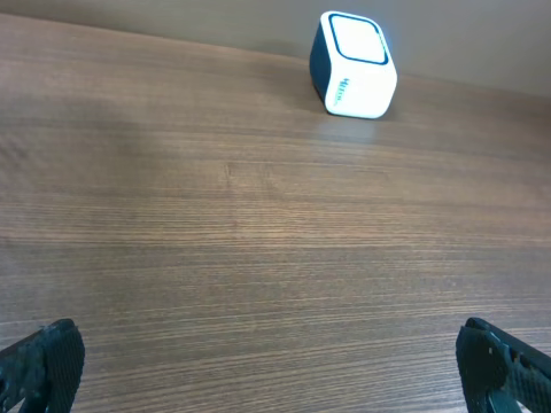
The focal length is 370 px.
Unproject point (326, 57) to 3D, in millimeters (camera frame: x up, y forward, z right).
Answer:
(180, 451, 62)

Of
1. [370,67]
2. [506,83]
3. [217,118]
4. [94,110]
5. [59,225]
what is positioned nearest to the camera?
[59,225]

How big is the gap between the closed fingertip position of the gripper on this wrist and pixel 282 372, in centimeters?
13.7

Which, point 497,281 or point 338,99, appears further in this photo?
point 338,99

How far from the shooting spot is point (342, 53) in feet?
1.45

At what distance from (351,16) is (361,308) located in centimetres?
38.9

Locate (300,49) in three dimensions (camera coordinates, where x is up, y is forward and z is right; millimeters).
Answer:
(245, 581, 38)

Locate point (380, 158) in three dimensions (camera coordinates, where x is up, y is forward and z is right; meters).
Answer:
(0.053, 0.416, 0.117)

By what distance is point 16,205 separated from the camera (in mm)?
259

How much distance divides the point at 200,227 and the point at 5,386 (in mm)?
215

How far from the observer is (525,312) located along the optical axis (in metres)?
0.29

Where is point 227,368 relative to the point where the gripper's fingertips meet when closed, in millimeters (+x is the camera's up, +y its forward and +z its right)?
(-59, 116, -26)

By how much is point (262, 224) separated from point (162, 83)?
0.770ft

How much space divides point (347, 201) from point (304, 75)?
0.26 metres

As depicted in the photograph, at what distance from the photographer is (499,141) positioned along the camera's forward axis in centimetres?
52.6

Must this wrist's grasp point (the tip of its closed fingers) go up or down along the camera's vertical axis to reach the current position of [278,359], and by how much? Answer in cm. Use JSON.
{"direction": "down", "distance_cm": 5.8}

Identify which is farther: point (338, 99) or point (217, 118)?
point (338, 99)

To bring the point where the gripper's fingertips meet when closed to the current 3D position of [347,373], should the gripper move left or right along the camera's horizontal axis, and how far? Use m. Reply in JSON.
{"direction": "right", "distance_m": 0.045}

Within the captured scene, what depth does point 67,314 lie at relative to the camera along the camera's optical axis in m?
0.21

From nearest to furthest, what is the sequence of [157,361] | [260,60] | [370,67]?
[157,361] < [370,67] < [260,60]

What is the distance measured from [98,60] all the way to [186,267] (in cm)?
31.6

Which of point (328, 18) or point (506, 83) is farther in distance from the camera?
point (506, 83)

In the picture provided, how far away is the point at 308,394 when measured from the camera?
0.690 ft

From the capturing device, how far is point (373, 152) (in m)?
0.42

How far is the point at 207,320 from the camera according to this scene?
0.23m

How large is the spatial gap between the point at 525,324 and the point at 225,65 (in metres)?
0.44

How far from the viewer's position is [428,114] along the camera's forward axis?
1.765 ft
